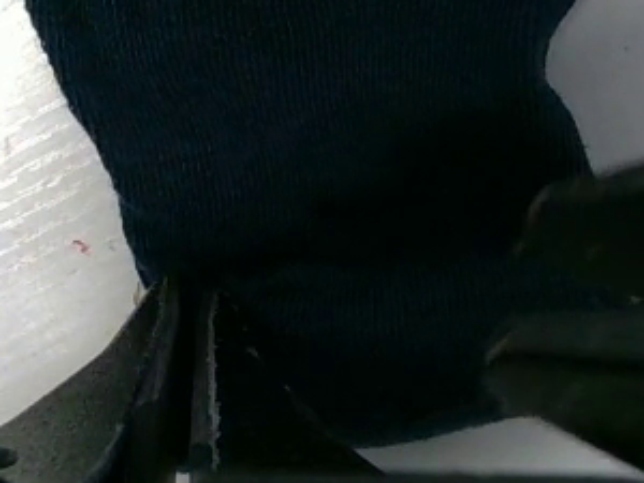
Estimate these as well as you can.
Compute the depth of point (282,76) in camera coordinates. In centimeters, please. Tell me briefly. About 13.7 cm.
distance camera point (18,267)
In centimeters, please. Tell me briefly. Its depth is about 15.2 cm.
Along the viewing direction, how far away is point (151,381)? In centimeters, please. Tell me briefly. Point (151,381) sits about 9.8 cm away.
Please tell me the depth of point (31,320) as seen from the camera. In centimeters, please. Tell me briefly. Estimated at 15.5 cm.
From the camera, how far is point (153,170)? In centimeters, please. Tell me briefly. It's 13.8 cm away.
